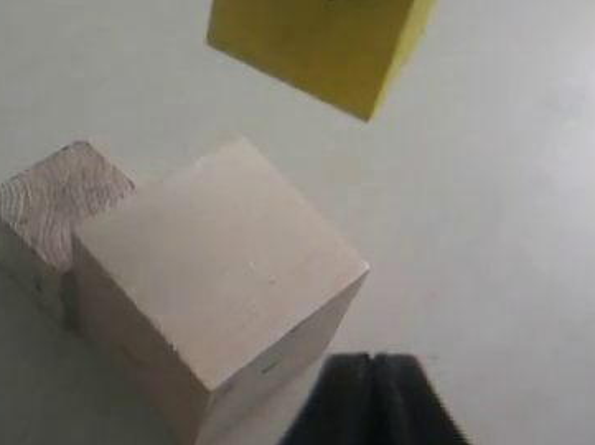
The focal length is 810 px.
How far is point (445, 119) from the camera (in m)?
0.475
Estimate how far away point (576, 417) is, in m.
0.388
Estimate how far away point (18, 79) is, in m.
0.416
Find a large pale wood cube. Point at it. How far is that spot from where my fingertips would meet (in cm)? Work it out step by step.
Where the fingertips would meet: at (382, 415), depth: about 12.0 cm
Large pale wood cube: at (218, 285), depth: about 29.4 cm
Ahead = object depth - fingertip depth = 29.4 - 12.0 = 17.4 cm
Right of the fingertips: about -5.7 cm
Down from the fingertips: about 0.0 cm
Straight-line distance = sqrt(ahead^2 + right^2 + down^2) = sqrt(17.4^2 + (-5.7)^2 + 0.0^2) = 18.3 cm
